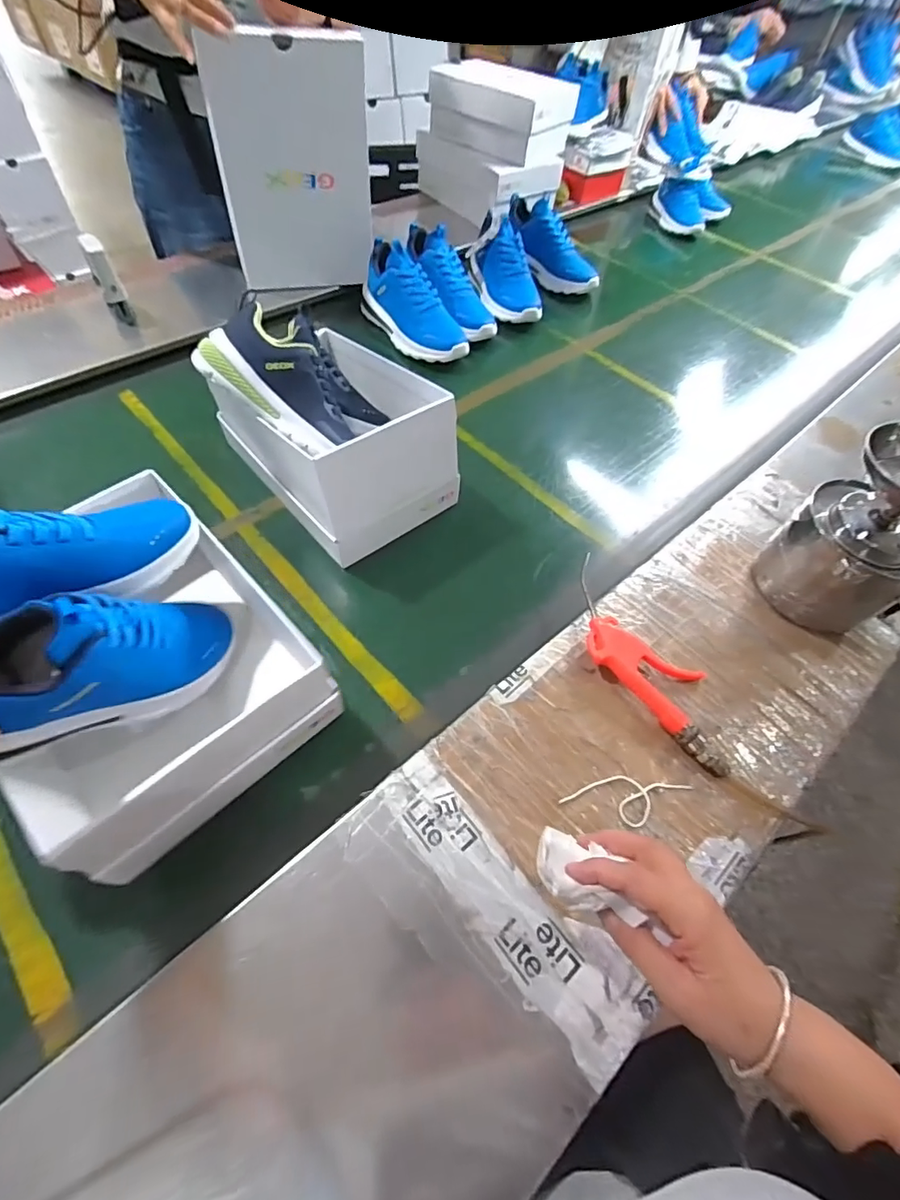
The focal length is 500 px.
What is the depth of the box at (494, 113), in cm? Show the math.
Endpoints: (428, 97), (569, 130)
True size ≈ 31.2 cm
Size in the image = √((569 - 428)² + (130 - 97)²) = 145 px
Depth = focal length · true size / size in the image = 500 · 31.2 / 145 = 107.6 cm
